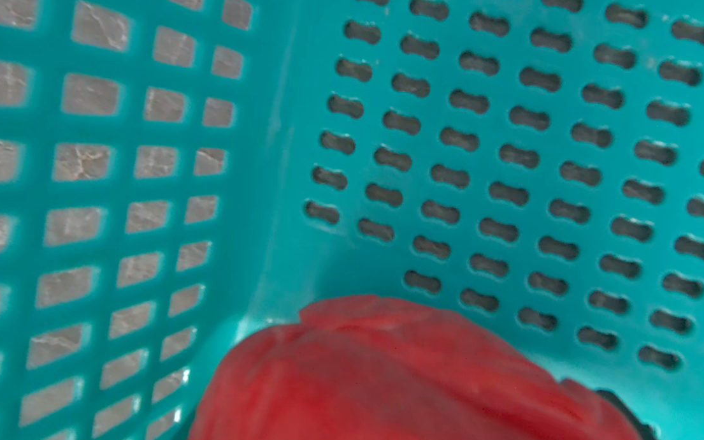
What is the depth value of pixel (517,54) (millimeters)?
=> 96
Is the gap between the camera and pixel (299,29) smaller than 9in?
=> yes
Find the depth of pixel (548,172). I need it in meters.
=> 0.100
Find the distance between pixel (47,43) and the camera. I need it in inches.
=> 2.7
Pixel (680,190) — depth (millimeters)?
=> 92
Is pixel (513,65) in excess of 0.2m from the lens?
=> no
